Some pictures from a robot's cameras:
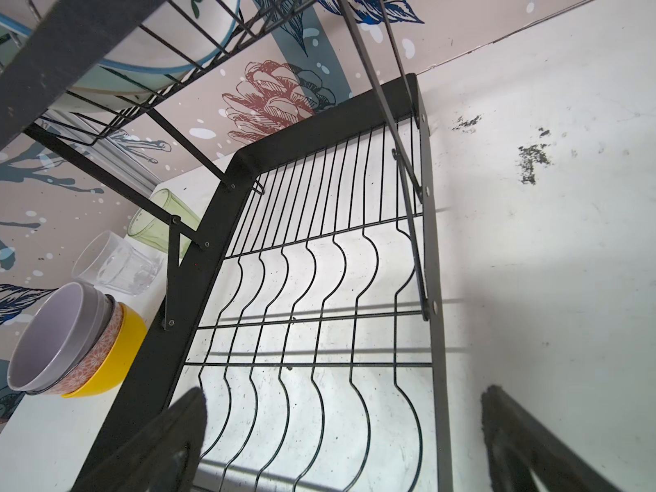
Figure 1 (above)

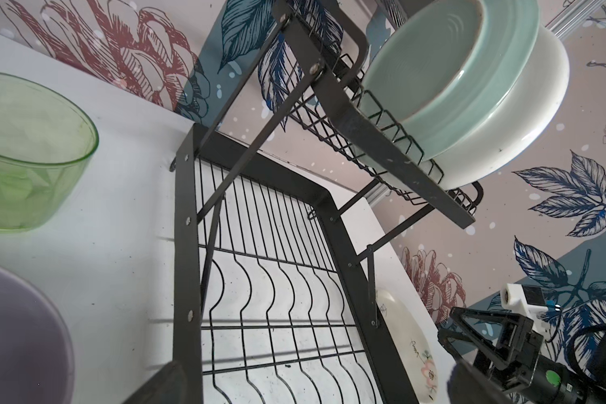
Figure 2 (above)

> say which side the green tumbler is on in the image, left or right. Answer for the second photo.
left
